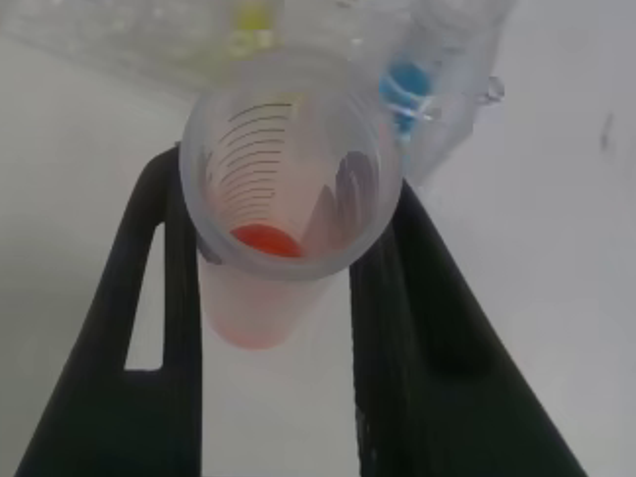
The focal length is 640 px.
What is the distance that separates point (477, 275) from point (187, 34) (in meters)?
0.187

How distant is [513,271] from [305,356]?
10.7cm

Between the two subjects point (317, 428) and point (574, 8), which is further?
point (574, 8)

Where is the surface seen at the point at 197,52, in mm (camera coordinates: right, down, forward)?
(-62, -96, 317)

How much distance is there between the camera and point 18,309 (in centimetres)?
27.8

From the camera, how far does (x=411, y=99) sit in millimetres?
284

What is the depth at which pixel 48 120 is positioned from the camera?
30.1 centimetres

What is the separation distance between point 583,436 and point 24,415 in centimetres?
24.7

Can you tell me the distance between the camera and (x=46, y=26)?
31.0 centimetres

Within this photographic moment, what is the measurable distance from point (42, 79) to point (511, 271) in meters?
0.250

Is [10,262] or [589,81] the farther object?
[589,81]

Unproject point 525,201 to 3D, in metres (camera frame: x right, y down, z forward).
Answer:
(0.099, -0.019, 0.330)

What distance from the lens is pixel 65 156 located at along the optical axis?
0.298 metres

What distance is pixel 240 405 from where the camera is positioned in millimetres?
284

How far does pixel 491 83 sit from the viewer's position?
0.342 m

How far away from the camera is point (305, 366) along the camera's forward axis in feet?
0.961

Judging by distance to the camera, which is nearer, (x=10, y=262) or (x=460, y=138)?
(x=10, y=262)
